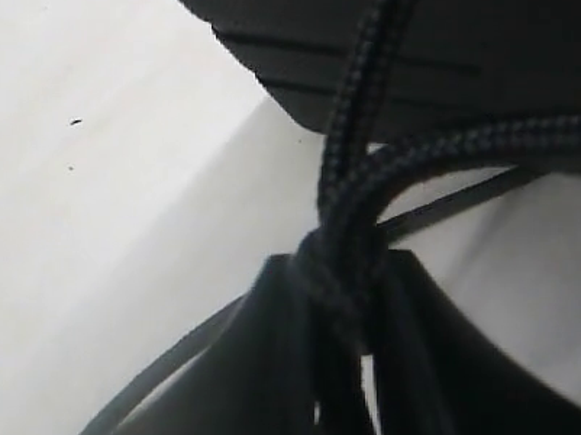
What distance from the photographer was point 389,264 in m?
0.11

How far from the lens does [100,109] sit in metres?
0.32

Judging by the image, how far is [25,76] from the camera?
1.082 ft

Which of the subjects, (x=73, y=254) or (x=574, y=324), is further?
(x=73, y=254)

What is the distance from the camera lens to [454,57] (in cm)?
16.0

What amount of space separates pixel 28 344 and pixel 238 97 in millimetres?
126

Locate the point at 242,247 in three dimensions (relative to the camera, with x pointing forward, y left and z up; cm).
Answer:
(28.2, 1.9, -1.1)

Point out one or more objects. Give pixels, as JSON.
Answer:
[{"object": "cord", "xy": [370, 122]}]

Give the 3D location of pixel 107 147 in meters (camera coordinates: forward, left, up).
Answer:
(0.309, 0.078, 0.030)

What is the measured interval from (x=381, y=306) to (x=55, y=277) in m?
0.22

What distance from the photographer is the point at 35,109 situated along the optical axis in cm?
32.3

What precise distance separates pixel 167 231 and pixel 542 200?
0.15 metres

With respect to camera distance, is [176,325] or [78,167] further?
[78,167]

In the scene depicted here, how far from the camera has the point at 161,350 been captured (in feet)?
0.91

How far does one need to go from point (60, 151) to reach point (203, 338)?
0.11 m

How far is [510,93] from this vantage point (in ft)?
0.58

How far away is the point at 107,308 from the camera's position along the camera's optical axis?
0.29 meters

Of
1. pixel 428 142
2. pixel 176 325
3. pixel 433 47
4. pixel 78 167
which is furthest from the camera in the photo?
pixel 78 167
